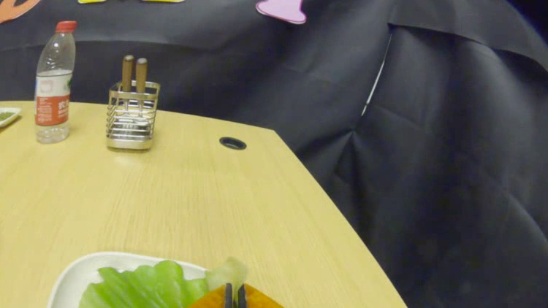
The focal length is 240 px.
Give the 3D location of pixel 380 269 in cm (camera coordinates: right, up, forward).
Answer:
(14.2, -16.1, 24.3)

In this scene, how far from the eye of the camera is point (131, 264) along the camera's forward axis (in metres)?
0.138

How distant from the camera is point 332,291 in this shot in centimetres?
19.0

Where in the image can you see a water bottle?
(53, 86)

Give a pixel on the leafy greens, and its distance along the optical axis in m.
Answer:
(133, 304), 0.105 m

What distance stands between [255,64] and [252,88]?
9.0cm

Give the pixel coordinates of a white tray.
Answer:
[63,297]

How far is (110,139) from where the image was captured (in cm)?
29.1

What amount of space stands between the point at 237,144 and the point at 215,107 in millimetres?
297

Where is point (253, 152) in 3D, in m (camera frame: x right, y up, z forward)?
(-0.040, 0.004, 0.455)

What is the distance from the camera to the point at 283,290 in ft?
0.585

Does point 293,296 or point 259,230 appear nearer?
point 293,296

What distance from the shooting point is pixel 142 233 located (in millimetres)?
186

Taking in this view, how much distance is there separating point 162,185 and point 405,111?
694 mm

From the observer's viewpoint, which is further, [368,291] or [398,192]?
[398,192]

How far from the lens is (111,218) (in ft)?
0.608

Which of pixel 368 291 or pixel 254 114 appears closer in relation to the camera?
pixel 368 291

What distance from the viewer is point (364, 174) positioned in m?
0.744

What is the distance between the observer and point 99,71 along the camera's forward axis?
0.498 metres

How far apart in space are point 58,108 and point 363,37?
0.869m
